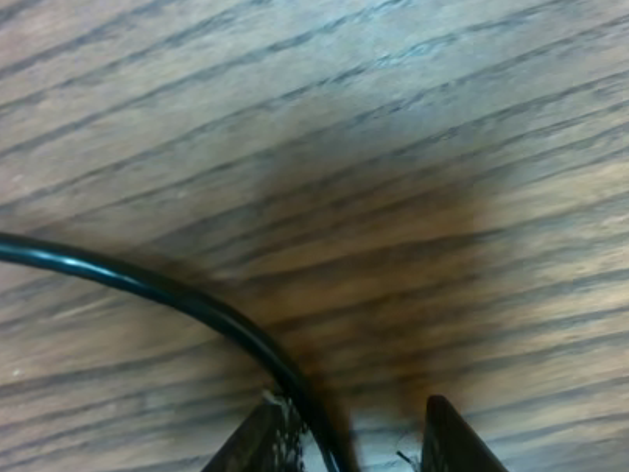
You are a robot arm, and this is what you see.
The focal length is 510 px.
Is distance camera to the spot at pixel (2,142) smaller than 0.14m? yes
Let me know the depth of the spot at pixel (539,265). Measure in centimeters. 9.4cm
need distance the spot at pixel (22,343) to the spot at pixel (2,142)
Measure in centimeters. 3.9cm
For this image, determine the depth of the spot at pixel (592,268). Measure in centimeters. 9.3cm
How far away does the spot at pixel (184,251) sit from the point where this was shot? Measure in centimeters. 10.0cm
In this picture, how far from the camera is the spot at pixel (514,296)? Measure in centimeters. 9.5cm
